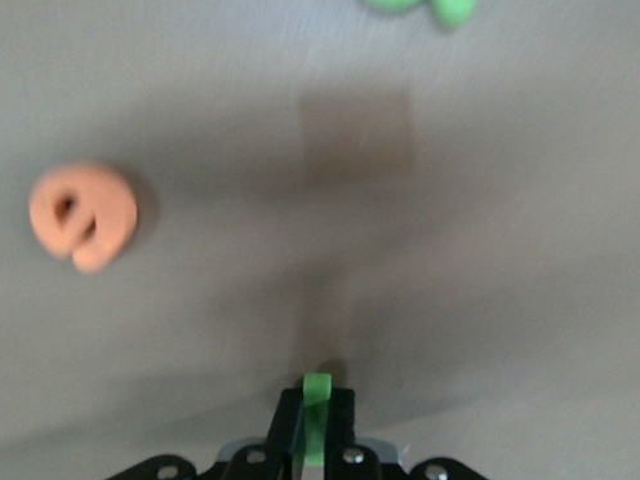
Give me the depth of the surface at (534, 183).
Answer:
14 centimetres
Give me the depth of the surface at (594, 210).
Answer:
14 centimetres
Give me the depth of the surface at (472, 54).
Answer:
13 centimetres
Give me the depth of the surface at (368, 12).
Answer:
12 centimetres
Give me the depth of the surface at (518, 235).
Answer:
14 centimetres
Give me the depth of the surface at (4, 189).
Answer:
14 centimetres
